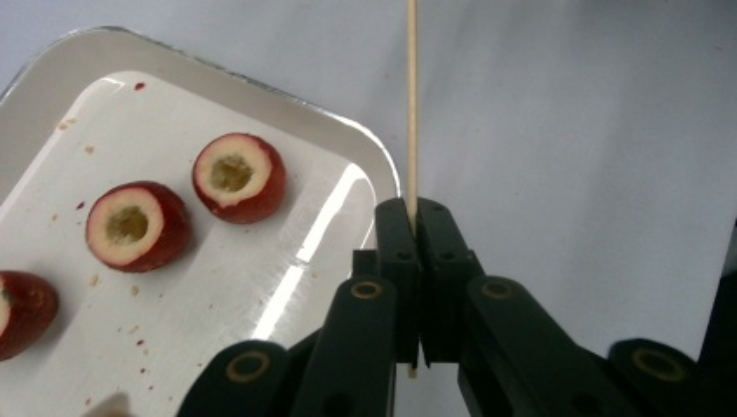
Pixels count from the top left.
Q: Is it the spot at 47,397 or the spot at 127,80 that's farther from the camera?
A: The spot at 127,80
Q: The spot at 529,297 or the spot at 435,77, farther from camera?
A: The spot at 435,77
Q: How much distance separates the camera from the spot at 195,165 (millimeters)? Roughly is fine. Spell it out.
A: One hundred twenty-four millimetres
